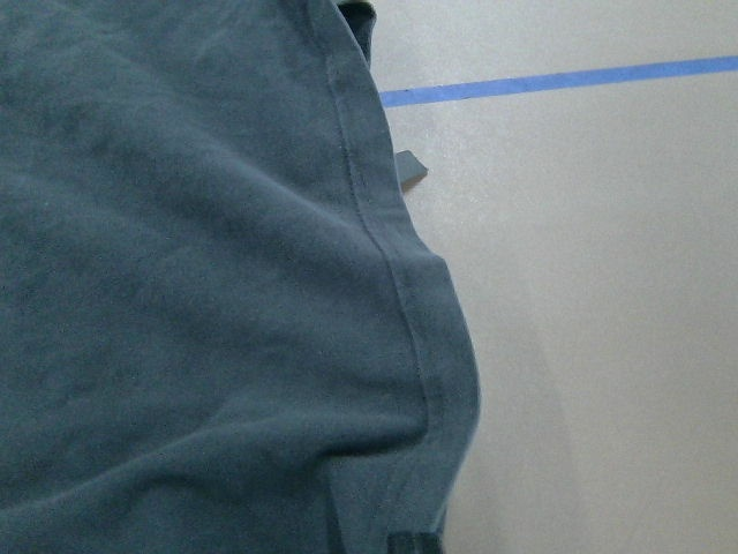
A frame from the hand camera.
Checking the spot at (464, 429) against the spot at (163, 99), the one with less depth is the spot at (464, 429).
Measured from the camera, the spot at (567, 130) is 27.8 centimetres away.
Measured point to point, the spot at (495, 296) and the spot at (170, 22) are 22.4 centimetres apart.
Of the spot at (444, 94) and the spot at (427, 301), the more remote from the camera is the spot at (444, 94).
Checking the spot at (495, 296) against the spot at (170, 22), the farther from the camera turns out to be the spot at (170, 22).
